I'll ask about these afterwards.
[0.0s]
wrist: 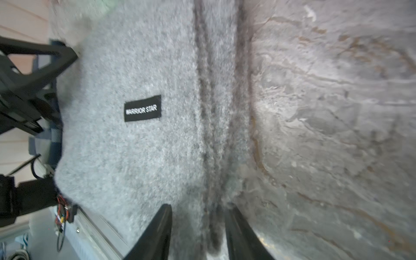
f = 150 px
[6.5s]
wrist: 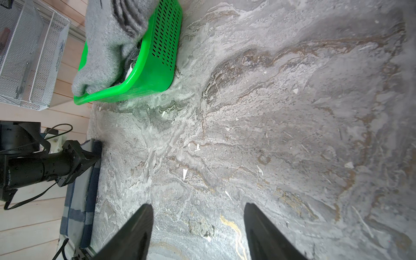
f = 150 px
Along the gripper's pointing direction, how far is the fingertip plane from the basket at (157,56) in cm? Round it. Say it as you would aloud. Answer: Twenty-three centimetres
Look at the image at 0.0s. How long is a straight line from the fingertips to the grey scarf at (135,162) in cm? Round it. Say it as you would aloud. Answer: Seven centimetres
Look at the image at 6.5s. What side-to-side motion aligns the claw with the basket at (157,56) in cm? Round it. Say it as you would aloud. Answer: Left: eight centimetres
